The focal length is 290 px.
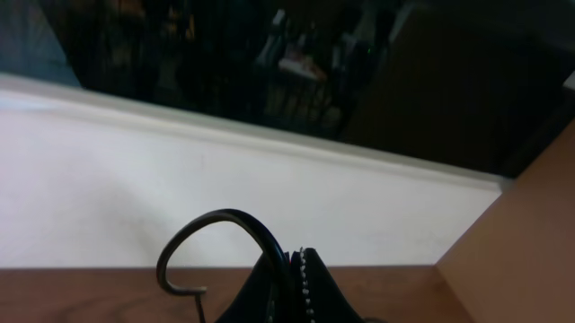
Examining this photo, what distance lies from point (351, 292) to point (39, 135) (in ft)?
2.58

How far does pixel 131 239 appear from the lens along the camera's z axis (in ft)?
1.96

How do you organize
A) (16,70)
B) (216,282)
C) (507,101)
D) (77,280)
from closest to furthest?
(16,70) < (77,280) < (216,282) < (507,101)

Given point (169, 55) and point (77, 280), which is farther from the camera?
point (77, 280)

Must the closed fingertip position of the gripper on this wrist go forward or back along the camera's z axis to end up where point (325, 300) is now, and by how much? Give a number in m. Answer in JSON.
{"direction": "back", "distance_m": 0.032}

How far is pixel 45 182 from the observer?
47.7 centimetres

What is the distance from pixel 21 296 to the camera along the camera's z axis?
1.727 feet

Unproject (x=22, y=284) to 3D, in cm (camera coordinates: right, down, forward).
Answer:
(-50.0, 23.0, 54.0)

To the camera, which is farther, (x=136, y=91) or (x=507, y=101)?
(x=507, y=101)

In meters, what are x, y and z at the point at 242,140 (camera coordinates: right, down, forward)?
(-0.087, -0.039, 0.533)

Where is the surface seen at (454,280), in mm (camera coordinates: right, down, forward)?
(560, 405, 986)

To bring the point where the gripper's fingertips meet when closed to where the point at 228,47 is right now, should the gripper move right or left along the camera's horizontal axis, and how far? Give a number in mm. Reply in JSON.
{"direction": "left", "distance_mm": 103}

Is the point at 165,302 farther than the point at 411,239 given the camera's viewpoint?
No

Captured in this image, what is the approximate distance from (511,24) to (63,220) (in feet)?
3.21

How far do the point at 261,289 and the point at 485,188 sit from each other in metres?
0.99

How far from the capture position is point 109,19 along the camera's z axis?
0.43 meters

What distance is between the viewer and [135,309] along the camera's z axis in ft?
1.89

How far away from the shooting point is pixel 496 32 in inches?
24.38

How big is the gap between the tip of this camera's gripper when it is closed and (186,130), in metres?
0.44

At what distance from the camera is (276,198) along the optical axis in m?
0.64

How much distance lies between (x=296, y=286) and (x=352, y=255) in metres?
0.84

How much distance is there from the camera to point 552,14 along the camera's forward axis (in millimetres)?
631

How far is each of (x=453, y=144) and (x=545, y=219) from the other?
330mm

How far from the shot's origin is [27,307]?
0.52 m

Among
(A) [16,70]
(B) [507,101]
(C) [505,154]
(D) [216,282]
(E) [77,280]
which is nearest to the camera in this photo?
(A) [16,70]

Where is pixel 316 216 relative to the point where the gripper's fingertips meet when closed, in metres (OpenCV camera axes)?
(0.067, 0.100, 0.619)

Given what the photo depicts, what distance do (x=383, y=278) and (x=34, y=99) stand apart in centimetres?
94.3
